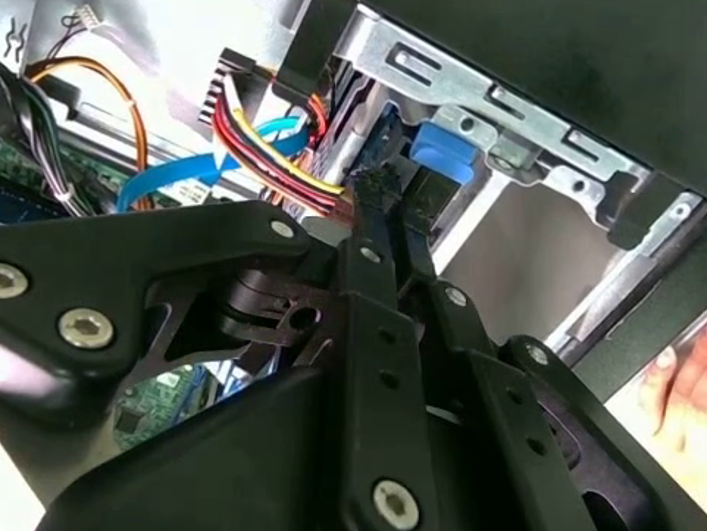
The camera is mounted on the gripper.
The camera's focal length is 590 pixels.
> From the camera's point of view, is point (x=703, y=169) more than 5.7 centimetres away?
Yep.
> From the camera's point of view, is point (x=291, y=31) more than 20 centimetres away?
Nope.
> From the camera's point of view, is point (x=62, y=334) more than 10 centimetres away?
Nope.
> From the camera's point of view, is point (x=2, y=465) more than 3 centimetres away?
Yep.
